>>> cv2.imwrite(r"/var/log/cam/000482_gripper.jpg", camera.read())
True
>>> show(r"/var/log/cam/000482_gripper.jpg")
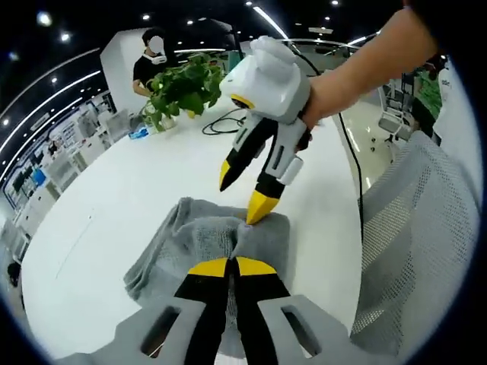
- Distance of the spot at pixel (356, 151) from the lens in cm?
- 166.6 centimeters
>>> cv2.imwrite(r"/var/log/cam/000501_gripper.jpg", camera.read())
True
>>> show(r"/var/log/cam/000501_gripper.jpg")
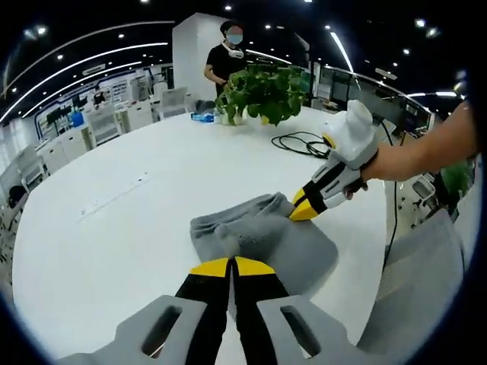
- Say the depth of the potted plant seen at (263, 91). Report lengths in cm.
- 53.6 centimeters
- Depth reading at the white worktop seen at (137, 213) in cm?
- 29.7 centimeters
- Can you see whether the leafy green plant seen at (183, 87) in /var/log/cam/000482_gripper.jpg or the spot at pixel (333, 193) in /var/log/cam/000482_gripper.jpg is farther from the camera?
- the leafy green plant seen at (183, 87) in /var/log/cam/000482_gripper.jpg
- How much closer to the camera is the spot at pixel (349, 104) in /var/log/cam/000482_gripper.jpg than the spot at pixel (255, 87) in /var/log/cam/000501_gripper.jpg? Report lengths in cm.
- 39.5 centimeters
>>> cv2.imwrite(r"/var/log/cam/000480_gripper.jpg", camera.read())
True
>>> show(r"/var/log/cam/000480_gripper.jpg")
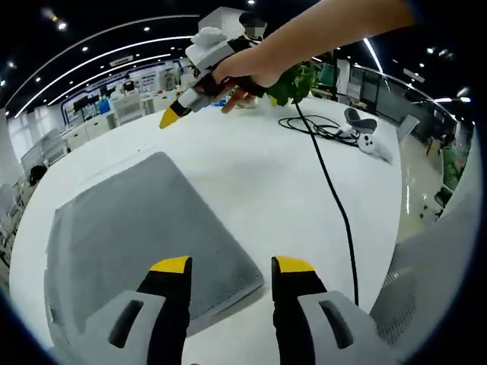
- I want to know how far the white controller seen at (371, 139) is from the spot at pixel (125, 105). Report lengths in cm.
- 291.8 centimeters
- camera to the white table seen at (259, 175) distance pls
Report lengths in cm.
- 29.6 centimeters
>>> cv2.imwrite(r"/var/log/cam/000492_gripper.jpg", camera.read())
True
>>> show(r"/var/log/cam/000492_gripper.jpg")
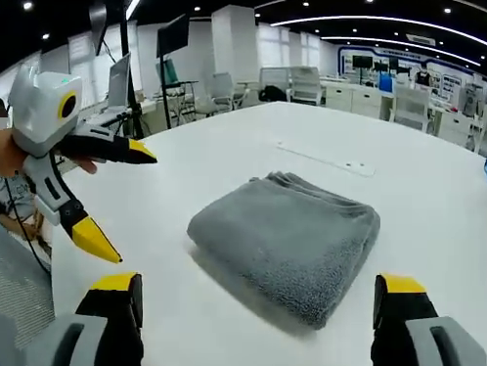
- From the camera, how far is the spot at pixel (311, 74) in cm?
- 244.3 centimeters
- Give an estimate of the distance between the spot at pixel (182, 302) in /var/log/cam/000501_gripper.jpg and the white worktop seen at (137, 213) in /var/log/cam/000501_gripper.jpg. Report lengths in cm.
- 31.1 centimeters
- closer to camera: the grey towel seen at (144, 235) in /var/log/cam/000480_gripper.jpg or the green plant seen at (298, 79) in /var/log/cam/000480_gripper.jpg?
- the grey towel
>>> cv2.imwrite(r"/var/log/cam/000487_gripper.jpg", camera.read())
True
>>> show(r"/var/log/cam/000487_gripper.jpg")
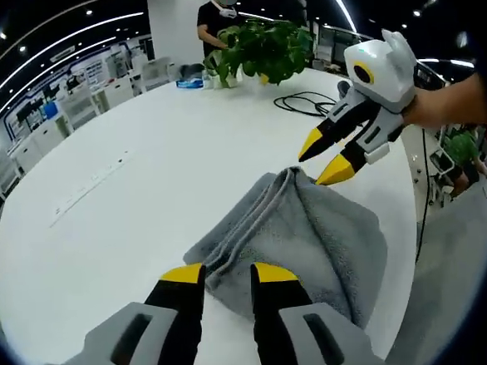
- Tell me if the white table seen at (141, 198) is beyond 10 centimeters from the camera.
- yes
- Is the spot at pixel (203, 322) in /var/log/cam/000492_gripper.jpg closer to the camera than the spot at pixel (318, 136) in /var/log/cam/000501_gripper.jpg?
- yes
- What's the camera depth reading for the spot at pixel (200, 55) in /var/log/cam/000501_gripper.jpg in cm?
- 222.2 centimeters
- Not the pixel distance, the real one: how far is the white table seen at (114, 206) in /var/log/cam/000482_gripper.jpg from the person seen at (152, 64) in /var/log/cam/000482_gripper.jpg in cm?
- 145.7 centimeters
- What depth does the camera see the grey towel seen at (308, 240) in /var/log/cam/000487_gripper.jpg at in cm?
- 17.2 centimeters
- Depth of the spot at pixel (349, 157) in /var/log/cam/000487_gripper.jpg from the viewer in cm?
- 16.7 centimeters
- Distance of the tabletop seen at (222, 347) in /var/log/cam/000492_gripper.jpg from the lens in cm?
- 14.3 centimeters
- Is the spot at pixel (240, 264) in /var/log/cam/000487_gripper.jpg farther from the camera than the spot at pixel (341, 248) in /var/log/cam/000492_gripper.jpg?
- no
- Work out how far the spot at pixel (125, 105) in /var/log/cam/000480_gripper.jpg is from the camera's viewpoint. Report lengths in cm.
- 188.0 centimeters
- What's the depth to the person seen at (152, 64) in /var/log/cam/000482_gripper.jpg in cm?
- 102.5 centimeters
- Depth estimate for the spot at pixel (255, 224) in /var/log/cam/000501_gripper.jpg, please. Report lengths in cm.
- 22.4 centimeters
